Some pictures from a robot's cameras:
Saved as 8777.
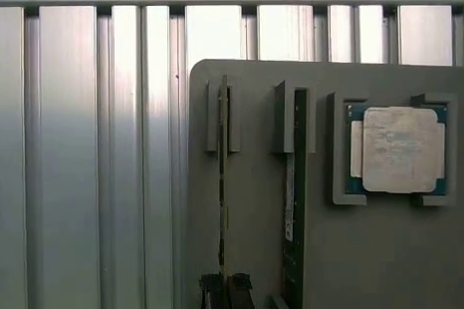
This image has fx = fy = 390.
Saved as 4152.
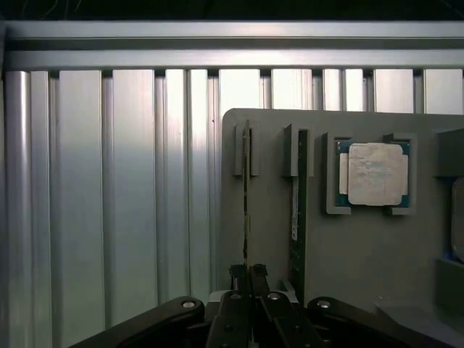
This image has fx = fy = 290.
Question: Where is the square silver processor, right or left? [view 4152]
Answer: right

